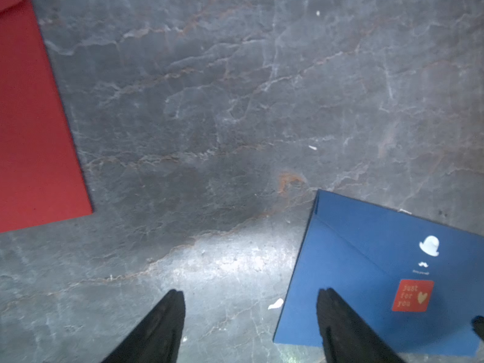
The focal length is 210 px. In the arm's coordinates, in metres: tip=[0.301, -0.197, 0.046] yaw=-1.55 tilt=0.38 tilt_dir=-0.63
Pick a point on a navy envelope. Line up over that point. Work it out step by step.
Navy envelope: at (371, 250)
Spot straight below the gripper: (235, 254)
Offset right in the picture ≈ 0.104 m
Offset up in the picture ≈ -0.009 m
Picture right, in the arm's axes = (cos(yaw), sin(yaw)) = (cos(-1.55), sin(-1.55)) = (0.021, -1.000)
Picture up, in the arm's axes = (-sin(yaw), cos(yaw)) = (1.000, 0.021)
Move = offset right * picture right + offset up * picture up = 0.104 * (0.021, -1.000) + (-0.009) * (1.000, 0.021) = (-0.007, -0.104) m
New position = tip + move = (0.301, -0.197) + (-0.007, -0.104) = (0.294, -0.301) m
Distance to move = sqrt((-0.007)^2 + (-0.104)^2) = 0.104 m
Already lined up (within 0.02 m)? 0.104 >= 0.02, so no
